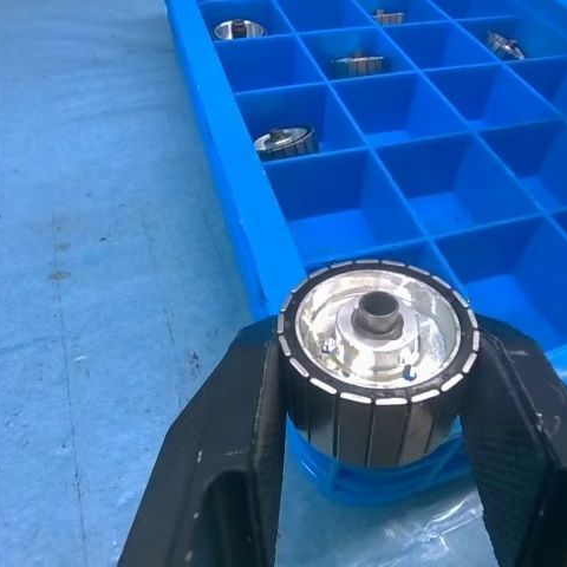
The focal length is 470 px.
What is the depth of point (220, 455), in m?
0.060
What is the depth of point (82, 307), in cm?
19.0
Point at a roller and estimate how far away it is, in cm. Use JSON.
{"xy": [376, 343], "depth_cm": 8.0}
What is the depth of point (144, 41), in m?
0.339
